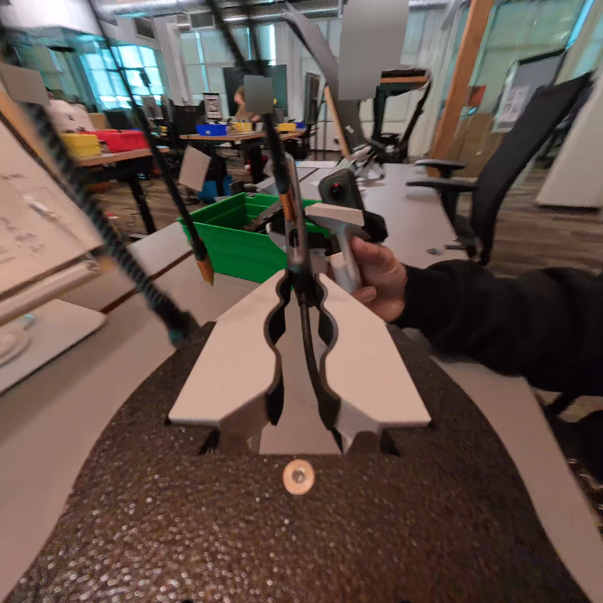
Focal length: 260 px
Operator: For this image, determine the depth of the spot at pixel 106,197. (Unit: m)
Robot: 3.73 m.
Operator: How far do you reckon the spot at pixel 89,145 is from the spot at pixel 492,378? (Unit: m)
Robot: 2.20 m.
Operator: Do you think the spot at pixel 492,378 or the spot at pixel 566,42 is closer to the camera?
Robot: The spot at pixel 492,378.
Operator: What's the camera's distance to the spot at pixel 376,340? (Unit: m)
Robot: 0.09 m.
